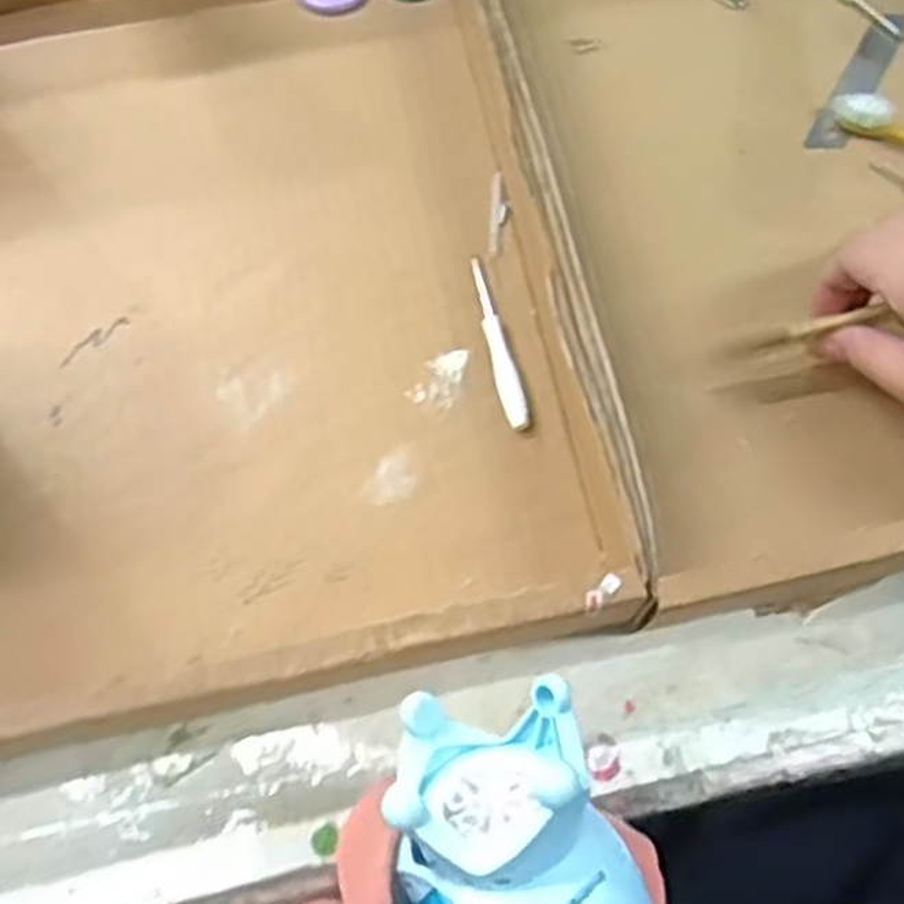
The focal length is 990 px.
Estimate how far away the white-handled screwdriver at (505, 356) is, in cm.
42.5
